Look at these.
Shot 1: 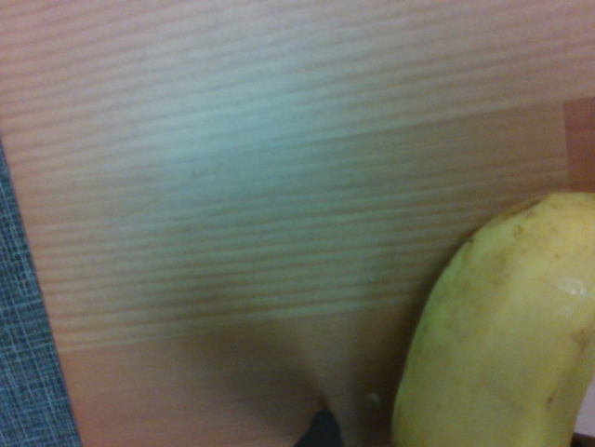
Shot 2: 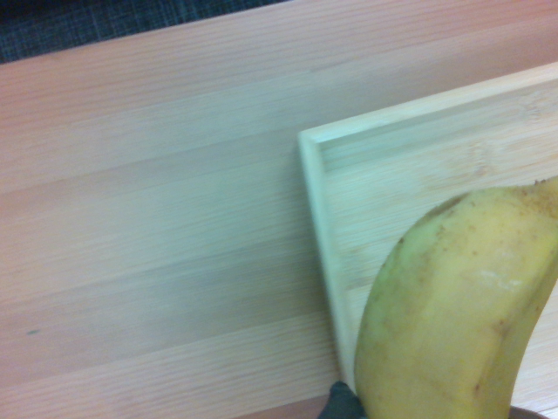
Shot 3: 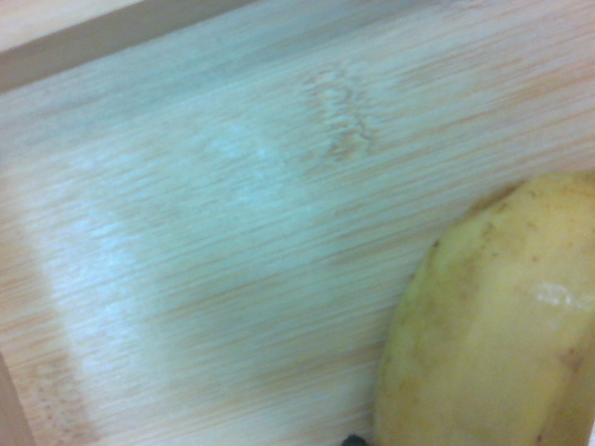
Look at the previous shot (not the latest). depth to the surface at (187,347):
12 in
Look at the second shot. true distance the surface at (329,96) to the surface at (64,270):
7 in
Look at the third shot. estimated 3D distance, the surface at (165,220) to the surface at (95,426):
2 in
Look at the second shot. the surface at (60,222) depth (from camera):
12 in
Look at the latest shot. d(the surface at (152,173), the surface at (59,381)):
2 in
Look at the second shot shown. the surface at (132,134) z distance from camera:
12 in
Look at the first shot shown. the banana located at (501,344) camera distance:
5 in
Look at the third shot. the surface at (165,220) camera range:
6 in
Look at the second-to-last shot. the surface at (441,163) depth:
12 in
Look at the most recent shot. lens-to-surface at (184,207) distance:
6 in
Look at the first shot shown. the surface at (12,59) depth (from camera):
6 in
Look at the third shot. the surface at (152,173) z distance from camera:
6 in
